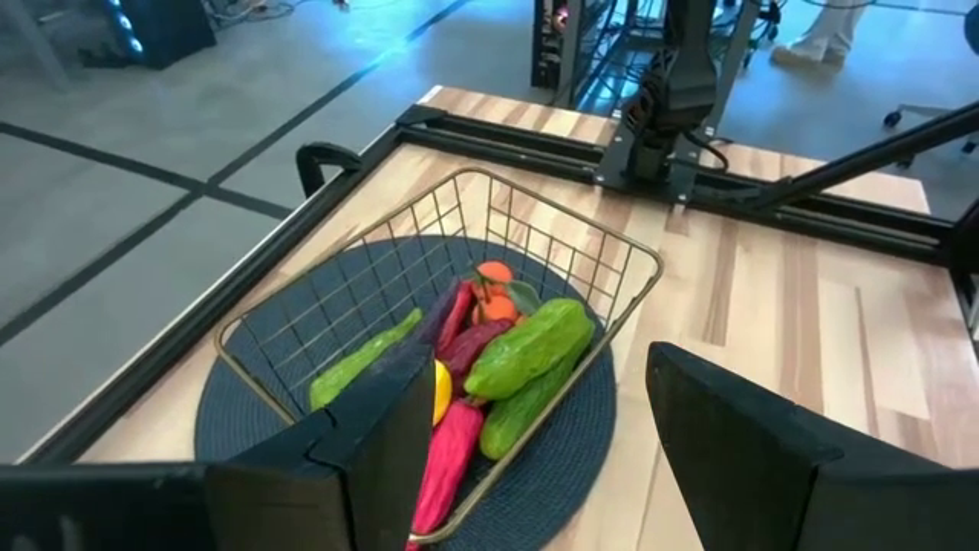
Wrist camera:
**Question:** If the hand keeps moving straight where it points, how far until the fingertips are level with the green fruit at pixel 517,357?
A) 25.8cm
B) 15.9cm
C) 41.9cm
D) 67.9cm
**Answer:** A

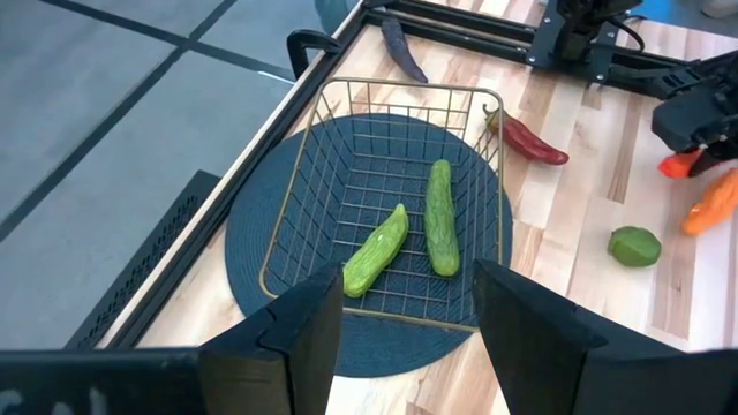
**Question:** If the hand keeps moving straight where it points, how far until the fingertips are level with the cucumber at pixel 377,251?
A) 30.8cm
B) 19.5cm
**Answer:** A

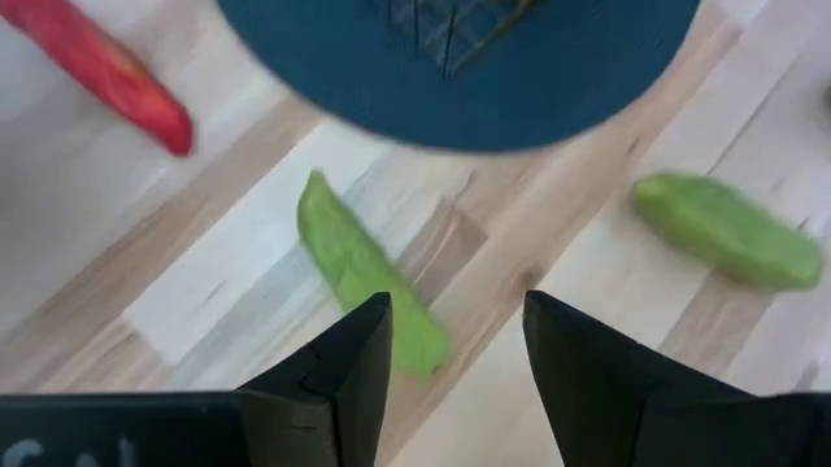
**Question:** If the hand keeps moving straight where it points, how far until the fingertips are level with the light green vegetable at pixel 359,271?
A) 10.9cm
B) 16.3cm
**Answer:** A

